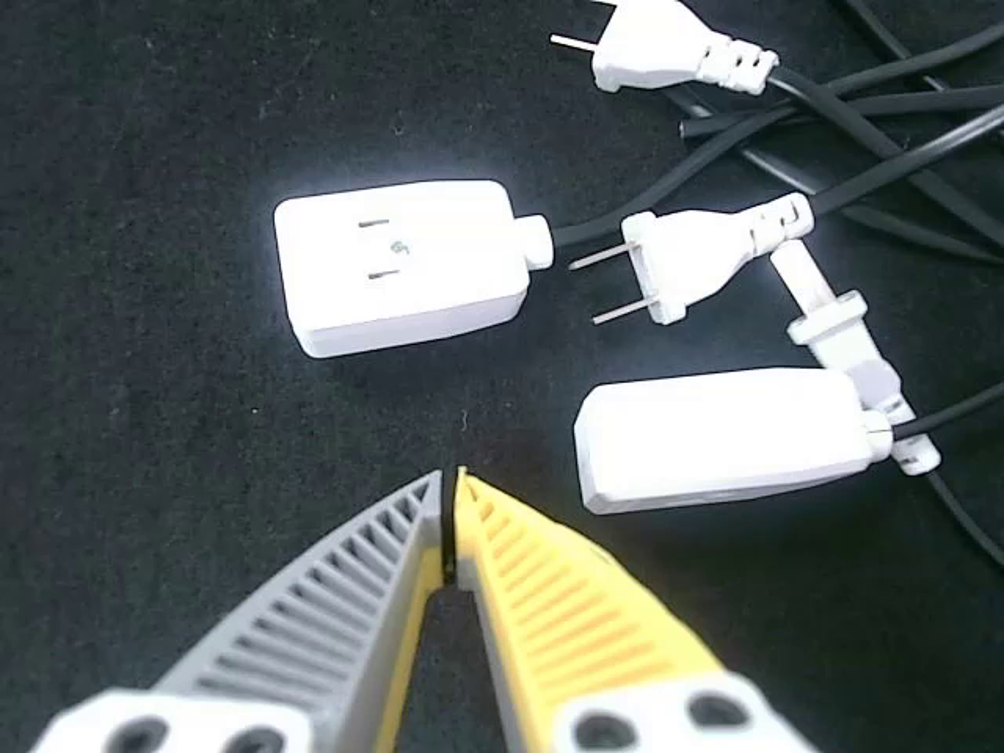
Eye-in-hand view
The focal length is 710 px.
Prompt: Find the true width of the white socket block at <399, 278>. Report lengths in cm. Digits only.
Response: 3.3

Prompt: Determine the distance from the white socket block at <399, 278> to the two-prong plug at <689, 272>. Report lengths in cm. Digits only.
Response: 6.0

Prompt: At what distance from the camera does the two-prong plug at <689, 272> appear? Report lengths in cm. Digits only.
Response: 14.9

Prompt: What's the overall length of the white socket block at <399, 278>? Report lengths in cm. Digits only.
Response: 5.6

